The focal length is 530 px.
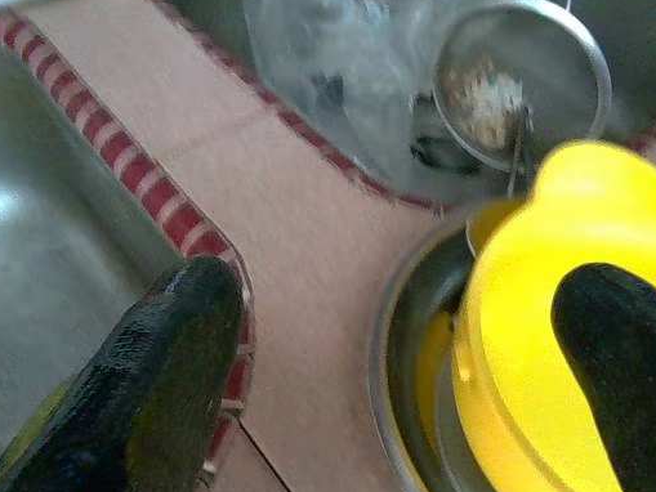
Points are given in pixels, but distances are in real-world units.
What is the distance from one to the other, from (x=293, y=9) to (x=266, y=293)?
11.33 inches

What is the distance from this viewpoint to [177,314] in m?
0.080

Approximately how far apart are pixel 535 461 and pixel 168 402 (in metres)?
0.080

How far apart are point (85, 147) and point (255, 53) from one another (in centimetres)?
15.7

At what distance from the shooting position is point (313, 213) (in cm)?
23.2

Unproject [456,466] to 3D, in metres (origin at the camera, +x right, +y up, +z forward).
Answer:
(0.039, -0.067, 0.155)

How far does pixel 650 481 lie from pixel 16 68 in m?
0.350

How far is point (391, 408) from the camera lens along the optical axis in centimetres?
16.1

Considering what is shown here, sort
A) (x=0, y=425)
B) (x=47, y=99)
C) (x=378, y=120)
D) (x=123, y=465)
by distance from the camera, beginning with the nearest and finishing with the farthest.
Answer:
(x=123, y=465) < (x=47, y=99) < (x=0, y=425) < (x=378, y=120)

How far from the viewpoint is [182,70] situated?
29.0cm

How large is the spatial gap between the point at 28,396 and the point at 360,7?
397 mm

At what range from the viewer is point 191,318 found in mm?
81

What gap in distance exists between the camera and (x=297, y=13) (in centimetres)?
41.6

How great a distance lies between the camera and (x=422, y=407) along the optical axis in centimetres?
16.7

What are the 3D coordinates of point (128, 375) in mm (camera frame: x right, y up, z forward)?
(-25, -16, 67)

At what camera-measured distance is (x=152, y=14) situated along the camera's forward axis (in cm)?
32.0

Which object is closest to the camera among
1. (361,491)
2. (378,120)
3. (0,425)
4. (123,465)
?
(123,465)

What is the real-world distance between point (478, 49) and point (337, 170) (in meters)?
0.338

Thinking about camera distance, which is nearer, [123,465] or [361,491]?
[123,465]

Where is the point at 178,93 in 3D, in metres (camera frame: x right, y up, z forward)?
(-0.078, 0.080, 0.278)

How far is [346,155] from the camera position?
0.261 m

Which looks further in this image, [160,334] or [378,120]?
[378,120]

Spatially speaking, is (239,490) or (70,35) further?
(70,35)
